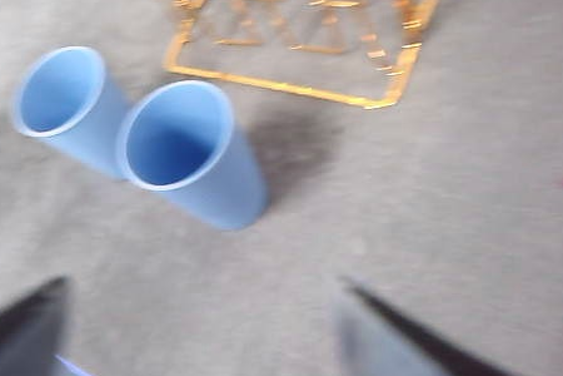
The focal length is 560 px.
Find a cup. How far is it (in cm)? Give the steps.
Position in the image: (183, 148)
Opposite edges: (155, 92), (218, 227)
Span in pixels = √((218 − 155)² + (227 − 92)²) = 149 px
Actual span ≈ 11.2 cm
Distance = focal length × actual span ÷ span in pixels = 560 × 11.2 ÷ 149 = 42.1 cm
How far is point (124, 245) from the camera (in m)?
0.481
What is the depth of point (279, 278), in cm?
41.2
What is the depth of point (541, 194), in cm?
36.5
